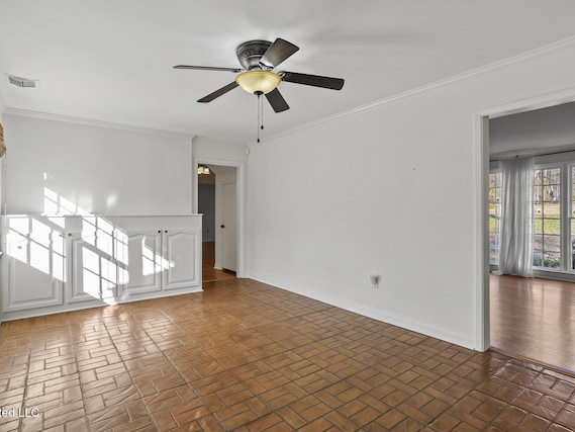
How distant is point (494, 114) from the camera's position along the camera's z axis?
300 cm

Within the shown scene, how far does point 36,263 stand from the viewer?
12.6 feet

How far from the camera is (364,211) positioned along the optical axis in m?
4.05

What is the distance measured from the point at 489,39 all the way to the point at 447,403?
8.37 feet

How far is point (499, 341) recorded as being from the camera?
10.8ft

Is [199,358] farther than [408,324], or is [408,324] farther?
[408,324]

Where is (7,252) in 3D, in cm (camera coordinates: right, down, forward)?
(-319, 41, 368)

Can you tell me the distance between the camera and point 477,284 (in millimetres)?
3052

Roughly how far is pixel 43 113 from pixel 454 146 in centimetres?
478

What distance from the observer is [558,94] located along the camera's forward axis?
2613 millimetres

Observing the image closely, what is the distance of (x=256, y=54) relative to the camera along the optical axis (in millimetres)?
2502

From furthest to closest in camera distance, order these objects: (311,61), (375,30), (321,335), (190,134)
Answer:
(190,134)
(321,335)
(311,61)
(375,30)

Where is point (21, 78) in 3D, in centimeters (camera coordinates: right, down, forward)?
(-249, -129, 303)

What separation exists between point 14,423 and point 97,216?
9.03ft

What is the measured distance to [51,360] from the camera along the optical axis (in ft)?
8.95

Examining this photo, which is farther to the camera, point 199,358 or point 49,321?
point 49,321

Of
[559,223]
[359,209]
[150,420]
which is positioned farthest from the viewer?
[559,223]

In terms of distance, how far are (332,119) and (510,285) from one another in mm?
4429

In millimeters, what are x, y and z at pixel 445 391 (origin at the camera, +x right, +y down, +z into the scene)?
(1093, 1216, 2378)

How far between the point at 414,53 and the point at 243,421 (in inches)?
114

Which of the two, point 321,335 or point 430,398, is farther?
point 321,335

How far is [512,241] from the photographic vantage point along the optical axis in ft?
22.9

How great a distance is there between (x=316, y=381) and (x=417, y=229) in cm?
188
